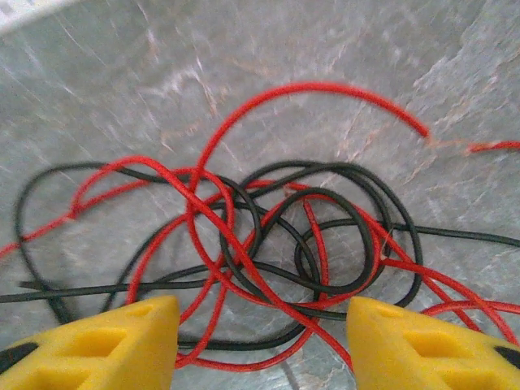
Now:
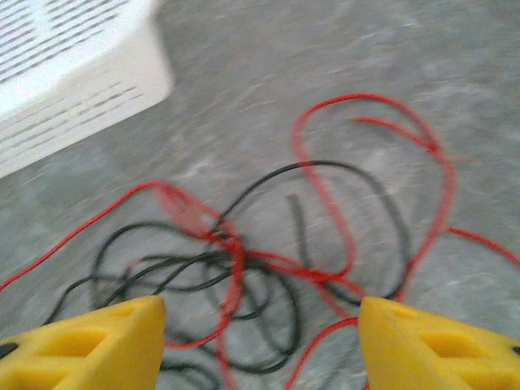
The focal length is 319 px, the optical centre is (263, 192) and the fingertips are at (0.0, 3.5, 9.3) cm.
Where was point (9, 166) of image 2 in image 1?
out of view
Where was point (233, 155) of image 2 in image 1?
[227, 65]
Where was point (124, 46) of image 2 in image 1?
out of view
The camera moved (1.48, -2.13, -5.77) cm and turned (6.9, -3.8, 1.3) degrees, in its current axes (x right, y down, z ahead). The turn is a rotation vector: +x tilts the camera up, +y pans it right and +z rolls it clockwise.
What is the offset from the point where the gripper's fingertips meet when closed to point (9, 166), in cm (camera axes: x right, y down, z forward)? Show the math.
Match in image 1: out of view, so can't triangulate
Estimated depth ≈ 24.2 cm
Right of the camera ≈ -19.5 cm
Down from the camera ≈ -2.0 cm
Offset = (right, down, depth) − fingertips = (-19.5, -2.0, 24.2) − (0.0, 3.5, 9.3) = (-19.5, -5.5, 14.9) cm
Between the fingers? no
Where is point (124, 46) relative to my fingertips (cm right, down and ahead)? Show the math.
Match in image 1: out of view, so can't triangulate
Estimated depth ≈ 14.4 cm
Right of the camera = (x − centre x) × depth / focal length = (124 − 263) × 14.4 / 319 = -6.3 cm
Down from the camera = (y − centre y) × depth / focal length = (46 − 192) × 14.4 / 319 = -6.6 cm
Offset = (right, down, depth) − fingertips = (-6.3, -6.6, 14.4) − (0.0, 3.5, 9.3) = (-6.3, -10.1, 5.1) cm
Between the fingers? no
